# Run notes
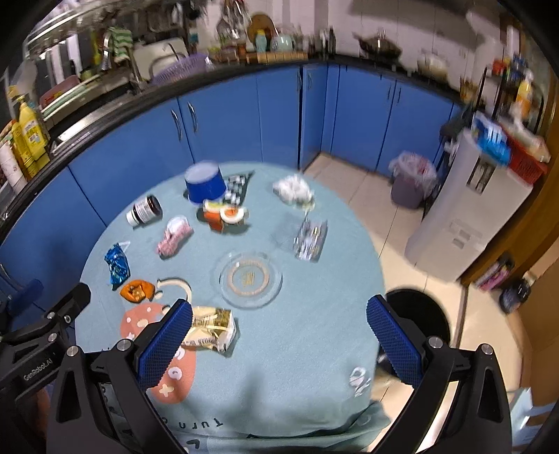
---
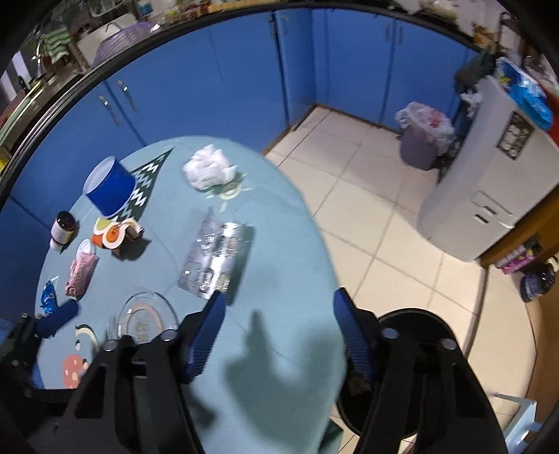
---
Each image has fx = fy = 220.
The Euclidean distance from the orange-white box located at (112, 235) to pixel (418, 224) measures 40.6 in.
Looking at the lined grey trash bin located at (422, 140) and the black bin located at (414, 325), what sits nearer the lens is the black bin.
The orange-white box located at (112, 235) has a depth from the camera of 7.0 in.
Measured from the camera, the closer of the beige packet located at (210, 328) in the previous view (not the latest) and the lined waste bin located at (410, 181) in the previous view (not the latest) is the beige packet.
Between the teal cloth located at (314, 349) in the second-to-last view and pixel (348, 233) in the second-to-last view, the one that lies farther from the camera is pixel (348, 233) in the second-to-last view.
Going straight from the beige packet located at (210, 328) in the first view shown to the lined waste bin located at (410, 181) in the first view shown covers 50.5 in.
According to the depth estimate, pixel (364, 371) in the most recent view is 2.6 in from the camera.
